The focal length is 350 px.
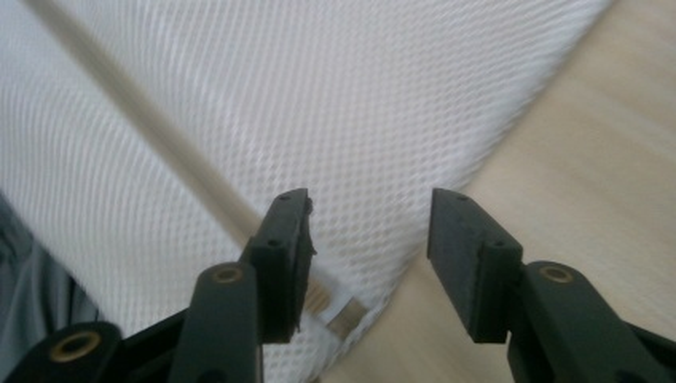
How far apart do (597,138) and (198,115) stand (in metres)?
0.19

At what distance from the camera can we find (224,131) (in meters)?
0.18

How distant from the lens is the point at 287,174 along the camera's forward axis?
0.17 meters

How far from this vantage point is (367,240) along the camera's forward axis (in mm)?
158

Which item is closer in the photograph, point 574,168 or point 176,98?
point 574,168

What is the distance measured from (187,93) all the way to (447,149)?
0.451 feet

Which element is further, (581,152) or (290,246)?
(581,152)

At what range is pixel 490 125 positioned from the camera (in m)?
0.16

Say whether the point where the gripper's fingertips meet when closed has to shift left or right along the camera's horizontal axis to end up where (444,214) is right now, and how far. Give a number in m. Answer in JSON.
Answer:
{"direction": "right", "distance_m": 0.020}

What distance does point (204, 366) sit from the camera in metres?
0.05

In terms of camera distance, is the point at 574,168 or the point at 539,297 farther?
the point at 574,168

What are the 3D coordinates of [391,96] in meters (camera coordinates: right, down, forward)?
(0.027, -0.048, 0.173)

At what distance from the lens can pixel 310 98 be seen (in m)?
0.18

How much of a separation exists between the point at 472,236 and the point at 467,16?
0.452ft

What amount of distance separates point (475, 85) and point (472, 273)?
12.1 cm

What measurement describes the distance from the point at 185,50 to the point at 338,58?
0.08 metres

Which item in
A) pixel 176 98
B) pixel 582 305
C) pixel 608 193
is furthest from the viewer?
pixel 176 98

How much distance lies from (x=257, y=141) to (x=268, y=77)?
0.04 metres

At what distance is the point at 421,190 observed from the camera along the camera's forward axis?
160 mm

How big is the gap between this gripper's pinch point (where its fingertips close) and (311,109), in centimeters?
8.3

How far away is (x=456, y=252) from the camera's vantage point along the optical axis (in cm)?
8.5

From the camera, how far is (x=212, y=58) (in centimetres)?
18.5

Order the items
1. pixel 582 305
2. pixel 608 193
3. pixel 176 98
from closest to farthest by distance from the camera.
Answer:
1. pixel 582 305
2. pixel 608 193
3. pixel 176 98

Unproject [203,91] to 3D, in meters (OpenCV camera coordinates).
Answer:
(-0.070, -0.053, 0.182)

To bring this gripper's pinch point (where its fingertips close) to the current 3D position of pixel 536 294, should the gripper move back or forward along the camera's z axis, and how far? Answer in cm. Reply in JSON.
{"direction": "back", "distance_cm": 4.9}

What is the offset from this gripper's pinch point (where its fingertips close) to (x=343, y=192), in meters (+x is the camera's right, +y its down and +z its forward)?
(-0.006, -0.008, 0.051)

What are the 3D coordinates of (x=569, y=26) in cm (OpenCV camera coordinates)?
(10.9, -7.7, 16.0)
